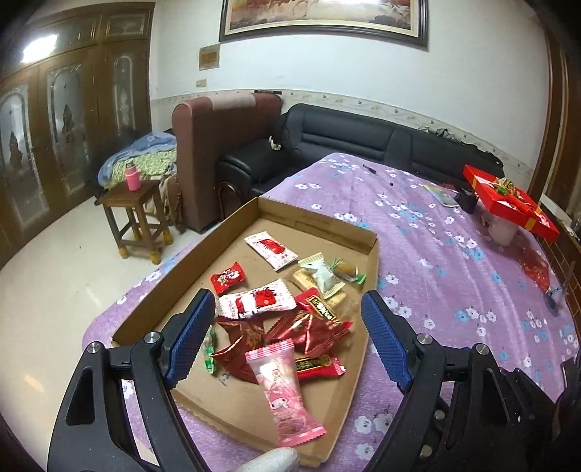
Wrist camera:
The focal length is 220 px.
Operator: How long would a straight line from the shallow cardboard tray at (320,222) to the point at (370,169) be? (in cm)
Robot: 43.2 cm
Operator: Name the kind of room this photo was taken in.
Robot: A living or dining room
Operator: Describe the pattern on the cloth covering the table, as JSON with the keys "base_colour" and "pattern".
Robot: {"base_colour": "purple", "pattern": "floral"}
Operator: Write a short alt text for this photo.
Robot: Robot gripper over a box of snack packets
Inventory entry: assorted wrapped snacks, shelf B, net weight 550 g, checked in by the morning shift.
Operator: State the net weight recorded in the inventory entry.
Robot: 550 g
